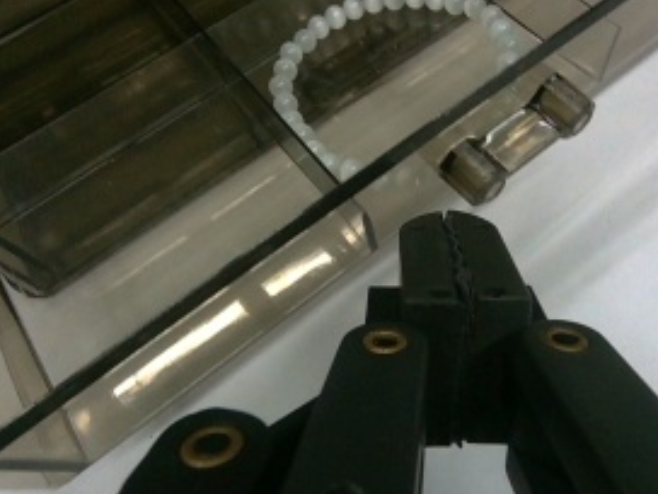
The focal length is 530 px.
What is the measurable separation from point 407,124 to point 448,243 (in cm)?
8.9

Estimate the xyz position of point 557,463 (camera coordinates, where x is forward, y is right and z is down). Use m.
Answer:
(0.061, 0.028, 0.027)

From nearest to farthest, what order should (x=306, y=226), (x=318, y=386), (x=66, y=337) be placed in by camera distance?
(x=306, y=226)
(x=318, y=386)
(x=66, y=337)

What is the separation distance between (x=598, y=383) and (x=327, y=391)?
3.2cm

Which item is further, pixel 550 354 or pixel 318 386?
pixel 318 386

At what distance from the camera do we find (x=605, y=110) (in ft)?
0.513

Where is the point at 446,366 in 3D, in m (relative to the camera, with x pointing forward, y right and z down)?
(0.076, 0.017, 0.018)

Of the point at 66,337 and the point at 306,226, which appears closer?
the point at 306,226

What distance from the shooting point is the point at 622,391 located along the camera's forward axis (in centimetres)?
5.8

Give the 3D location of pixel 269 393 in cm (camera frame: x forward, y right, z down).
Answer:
(14.1, -1.5, 3.8)

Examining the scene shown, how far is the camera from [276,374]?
0.143 meters

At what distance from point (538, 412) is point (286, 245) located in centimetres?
5.1

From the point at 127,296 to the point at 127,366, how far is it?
0.239ft

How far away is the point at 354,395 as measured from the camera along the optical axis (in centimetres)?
6.2

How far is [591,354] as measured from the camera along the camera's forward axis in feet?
0.212

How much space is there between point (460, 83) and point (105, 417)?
5.56 inches

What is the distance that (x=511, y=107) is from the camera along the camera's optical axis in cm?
10.3

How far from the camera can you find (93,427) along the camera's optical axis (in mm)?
105

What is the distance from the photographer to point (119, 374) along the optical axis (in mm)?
98

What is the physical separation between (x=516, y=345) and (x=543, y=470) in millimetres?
16

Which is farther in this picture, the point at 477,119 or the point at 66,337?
the point at 66,337

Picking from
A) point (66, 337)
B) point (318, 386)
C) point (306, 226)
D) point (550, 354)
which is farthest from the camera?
point (66, 337)

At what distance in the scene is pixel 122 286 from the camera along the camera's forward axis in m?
0.167
